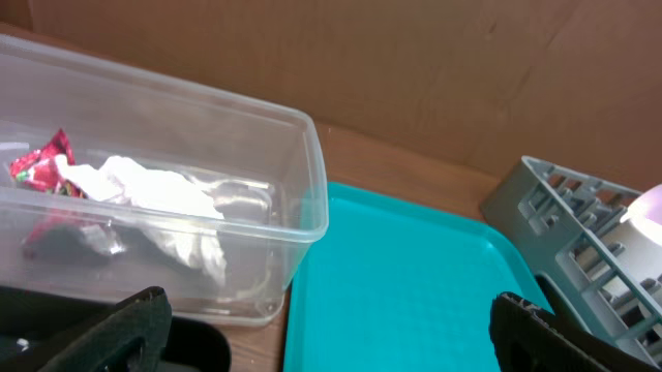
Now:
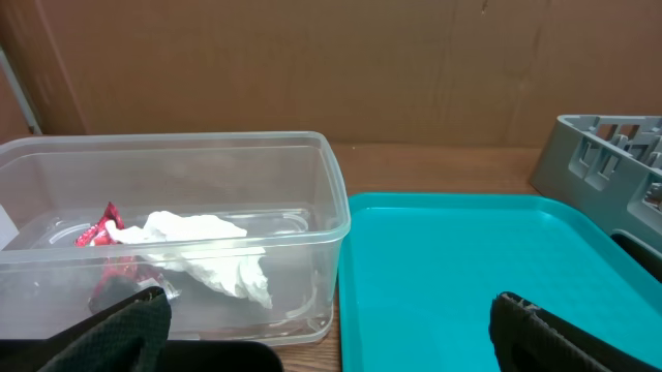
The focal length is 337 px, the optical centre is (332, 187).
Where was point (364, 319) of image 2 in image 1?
[309, 311]
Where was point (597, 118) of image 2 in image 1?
[552, 167]
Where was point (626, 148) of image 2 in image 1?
[568, 202]
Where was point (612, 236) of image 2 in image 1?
[536, 277]
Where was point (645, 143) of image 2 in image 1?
[582, 198]
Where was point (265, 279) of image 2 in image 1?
[225, 257]
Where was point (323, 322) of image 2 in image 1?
[270, 307]
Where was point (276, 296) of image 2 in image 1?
[231, 275]
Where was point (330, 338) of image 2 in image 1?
[275, 324]
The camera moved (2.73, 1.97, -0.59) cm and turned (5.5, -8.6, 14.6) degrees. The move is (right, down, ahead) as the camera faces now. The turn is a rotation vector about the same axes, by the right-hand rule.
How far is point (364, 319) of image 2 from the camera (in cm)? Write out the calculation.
In image 1: (309, 311)
Lens distortion: small
Without the rotation = (309, 311) rotated by (-5.5, 8.6, -14.6) degrees = (397, 345)
Shift in x = 397 − 364 = 33 px
Pixels from centre = 397 − 332 = 65 px
Depth = (focal length × move right − pixels from centre × move ahead) ÷ shift = (337 × 2.73 − 65 × (-0.59)) ÷ 33 = (920.01 − (-38.35)) ÷ 33 = 958.36 ÷ 33 = 29.0 cm
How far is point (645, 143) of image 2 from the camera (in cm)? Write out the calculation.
In image 1: (582, 198)
Lens distortion: small
Without the rotation = (582, 198) rotated by (-5.5, 8.6, -14.6) degrees = (668, 155)
Shift in x = 668 − 645 = 23 px
Pixels from centre = 668 − 332 = 336 px
Depth = (focal length × move right − pixels from centre × move ahead) ÷ shift = (337 × 2.73 − 336 × (-0.59)) ÷ 23 = (920.01 − (-198.24)) ÷ 23 = 1118.25 ÷ 23 = 48.6 cm
